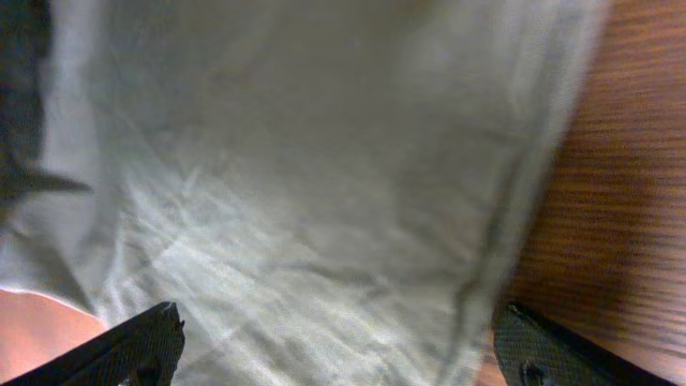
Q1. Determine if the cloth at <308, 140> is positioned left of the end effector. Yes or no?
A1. Yes

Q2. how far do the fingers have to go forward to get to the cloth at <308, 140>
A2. The cloth at <308, 140> is 5.2 centimetres ahead.

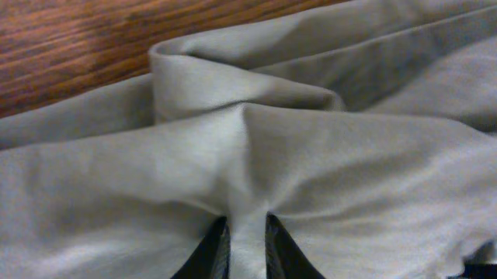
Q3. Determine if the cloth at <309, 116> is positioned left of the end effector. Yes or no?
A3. No

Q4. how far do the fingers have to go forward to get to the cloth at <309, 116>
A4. The cloth at <309, 116> is 3.2 centimetres ahead.

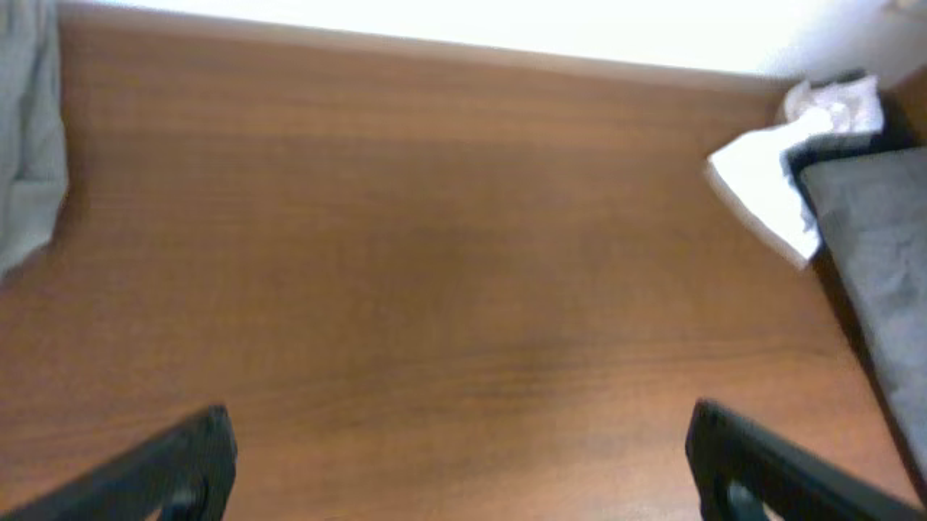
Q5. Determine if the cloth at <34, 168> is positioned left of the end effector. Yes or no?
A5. Yes

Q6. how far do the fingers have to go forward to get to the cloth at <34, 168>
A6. The cloth at <34, 168> is 28.0 centimetres ahead.

